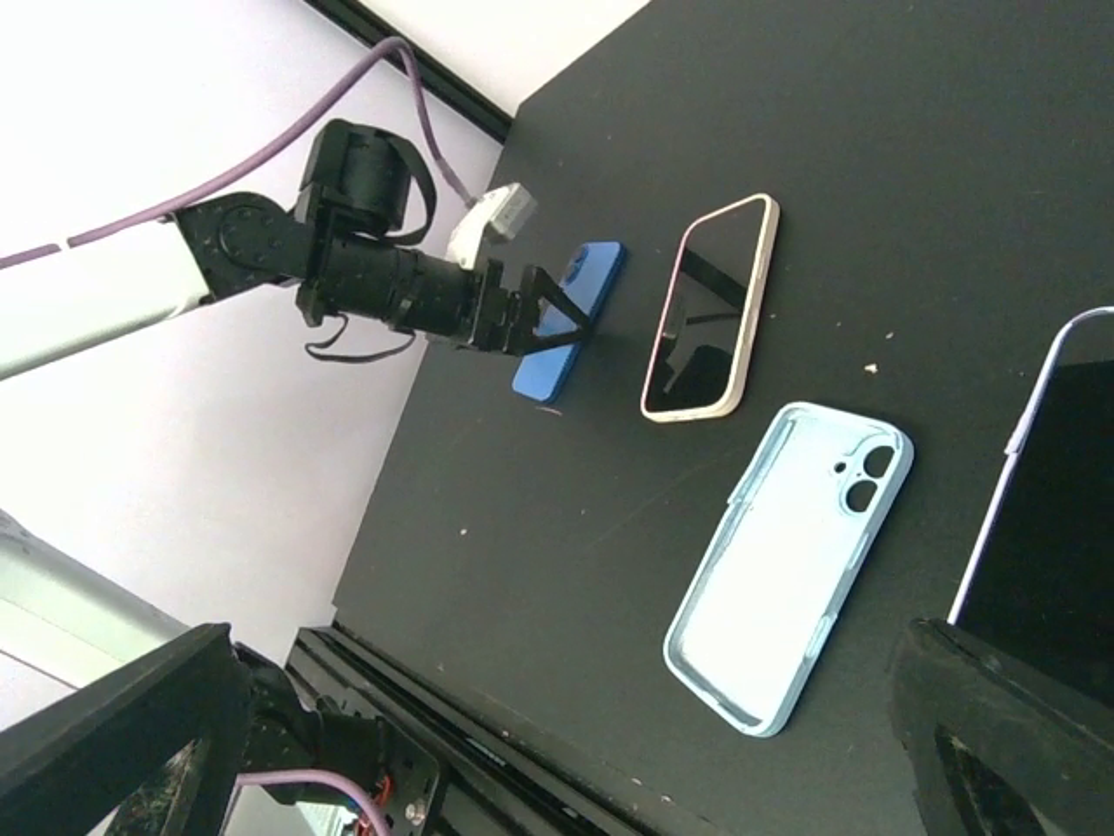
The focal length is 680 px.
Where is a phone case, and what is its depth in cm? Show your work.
Position in the image: (784, 558)
Opposite edges: (710, 706), (852, 415)
Size in the image = √((852 − 710)² + (706 − 415)²) = 324 px
Real size ≈ 15.3 cm
Depth = focal length × real size / size in the image = 680 × 15.3 / 324 = 32.1 cm
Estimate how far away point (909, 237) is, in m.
0.342
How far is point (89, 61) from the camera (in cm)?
70.8
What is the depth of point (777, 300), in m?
0.400
